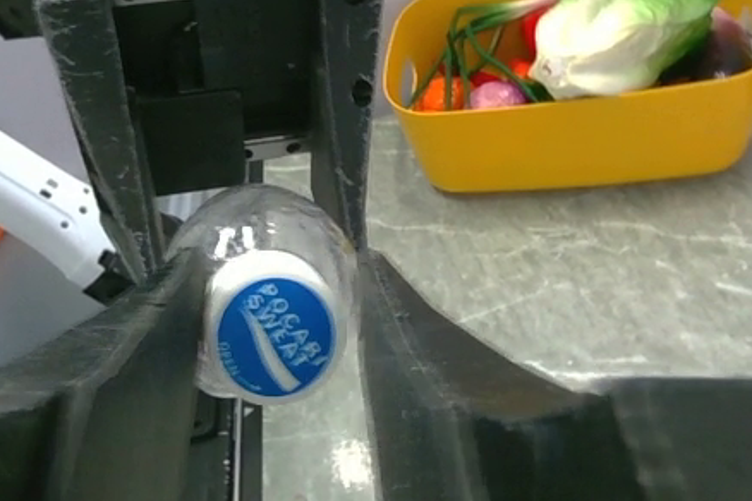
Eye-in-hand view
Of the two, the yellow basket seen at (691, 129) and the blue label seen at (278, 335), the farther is the yellow basket.
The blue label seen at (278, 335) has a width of 2.5cm.
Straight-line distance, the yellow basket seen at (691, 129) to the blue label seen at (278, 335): 49.3cm.
